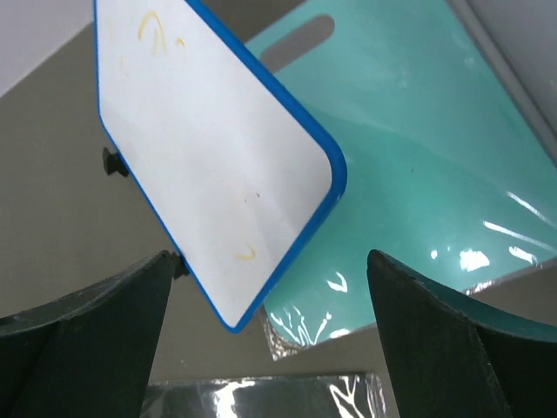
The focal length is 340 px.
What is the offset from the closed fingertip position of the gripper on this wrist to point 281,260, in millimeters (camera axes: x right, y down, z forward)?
(6, 10, 59)

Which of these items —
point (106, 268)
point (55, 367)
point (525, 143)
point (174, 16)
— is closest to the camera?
point (55, 367)

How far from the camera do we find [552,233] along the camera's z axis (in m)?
0.240

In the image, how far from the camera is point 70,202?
1.432ft

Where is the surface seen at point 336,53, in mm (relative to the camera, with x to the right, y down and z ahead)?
(55, -149, 319)

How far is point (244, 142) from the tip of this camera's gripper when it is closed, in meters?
0.079

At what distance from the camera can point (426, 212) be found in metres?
0.272

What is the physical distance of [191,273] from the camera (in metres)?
0.325

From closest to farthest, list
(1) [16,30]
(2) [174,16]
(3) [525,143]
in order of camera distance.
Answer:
(2) [174,16], (3) [525,143], (1) [16,30]

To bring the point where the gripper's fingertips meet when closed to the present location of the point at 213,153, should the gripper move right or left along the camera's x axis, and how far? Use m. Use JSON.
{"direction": "left", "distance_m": 0.040}

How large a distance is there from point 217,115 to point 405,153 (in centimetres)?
16.2

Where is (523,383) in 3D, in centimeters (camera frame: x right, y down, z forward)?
(4.0, 2.8, 5.6)

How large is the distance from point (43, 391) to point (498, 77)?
32.9 centimetres

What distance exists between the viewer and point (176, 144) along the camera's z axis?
0.265 m

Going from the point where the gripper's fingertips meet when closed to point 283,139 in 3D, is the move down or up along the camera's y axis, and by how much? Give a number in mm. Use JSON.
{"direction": "up", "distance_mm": 57}

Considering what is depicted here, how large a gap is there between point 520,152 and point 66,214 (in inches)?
19.38

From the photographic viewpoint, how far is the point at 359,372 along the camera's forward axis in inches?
10.94

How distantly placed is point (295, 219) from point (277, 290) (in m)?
0.146

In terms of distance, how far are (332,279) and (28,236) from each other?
0.423m

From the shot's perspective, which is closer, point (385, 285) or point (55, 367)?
point (55, 367)

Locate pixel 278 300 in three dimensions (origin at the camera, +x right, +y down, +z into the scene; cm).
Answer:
(0.0, 8.1, 31.2)

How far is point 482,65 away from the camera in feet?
0.891

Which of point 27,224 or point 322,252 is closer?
point 322,252

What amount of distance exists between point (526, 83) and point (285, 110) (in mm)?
211

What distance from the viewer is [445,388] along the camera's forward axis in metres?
0.081

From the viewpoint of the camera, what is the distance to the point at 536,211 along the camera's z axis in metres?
0.244

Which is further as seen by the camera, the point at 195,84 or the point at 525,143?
the point at 525,143
